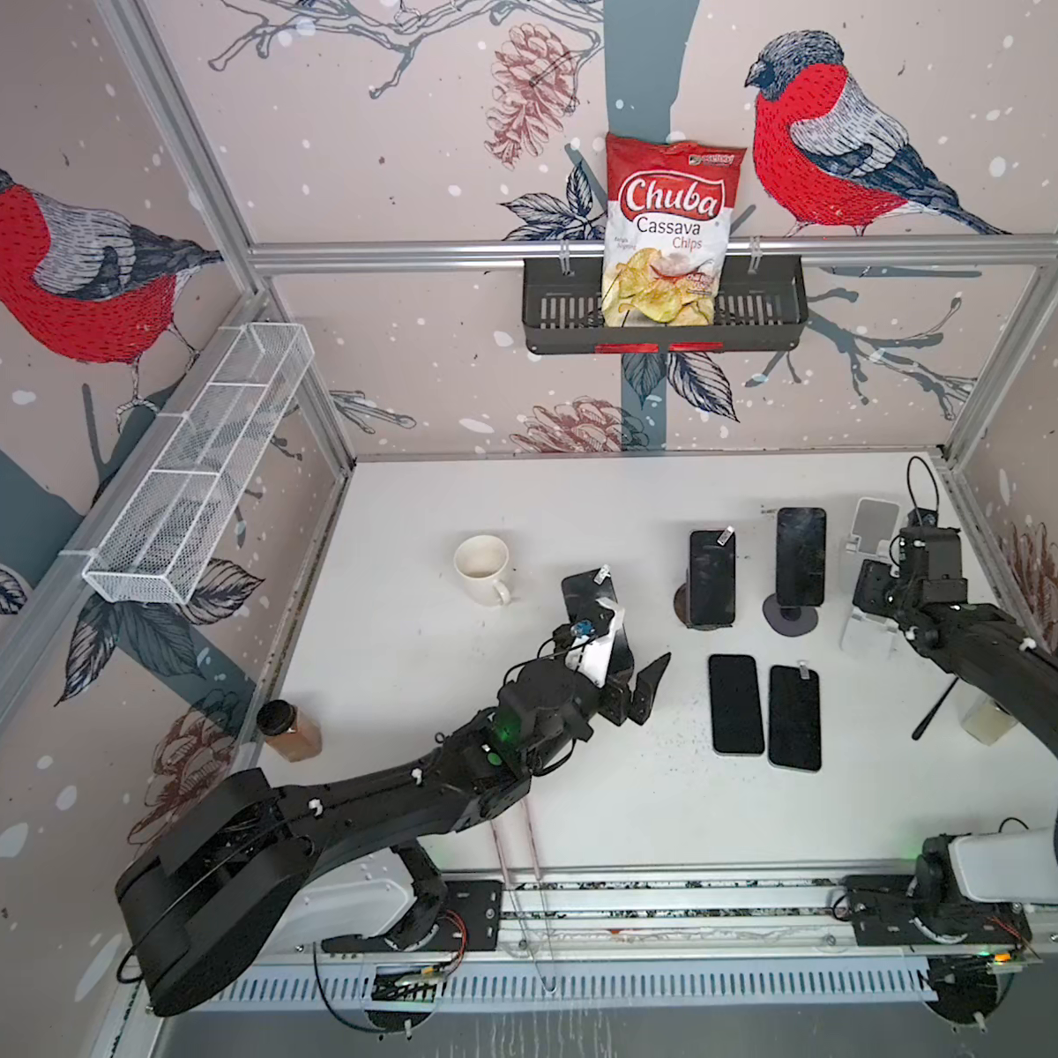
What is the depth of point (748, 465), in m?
1.25
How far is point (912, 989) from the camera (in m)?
0.70
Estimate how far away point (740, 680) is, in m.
0.94
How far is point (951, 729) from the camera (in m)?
0.89
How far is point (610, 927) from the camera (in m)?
0.75
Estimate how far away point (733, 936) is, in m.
0.73
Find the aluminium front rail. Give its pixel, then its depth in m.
(801, 918), 0.756 m
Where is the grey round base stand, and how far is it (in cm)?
(793, 620), 100.4 cm
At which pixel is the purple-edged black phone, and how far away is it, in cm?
(711, 566), 95.7 cm
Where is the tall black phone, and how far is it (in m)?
(800, 567), 0.943 m
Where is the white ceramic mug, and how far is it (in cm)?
(481, 560), 100.2 cm
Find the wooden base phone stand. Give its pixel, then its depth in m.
(679, 599), 1.021 m
